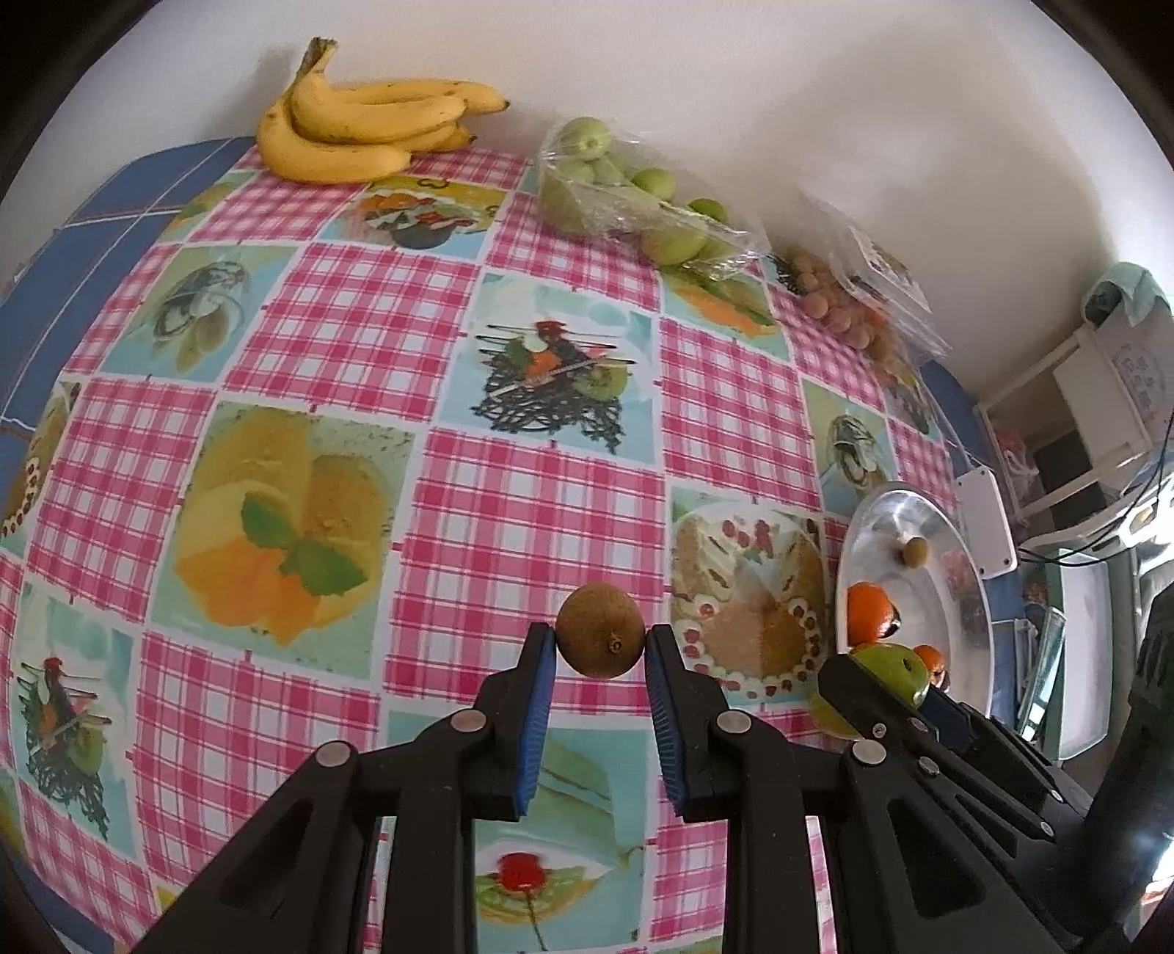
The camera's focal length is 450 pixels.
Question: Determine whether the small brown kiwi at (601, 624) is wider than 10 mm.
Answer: yes

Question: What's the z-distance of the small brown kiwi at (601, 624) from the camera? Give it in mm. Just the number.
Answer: 113

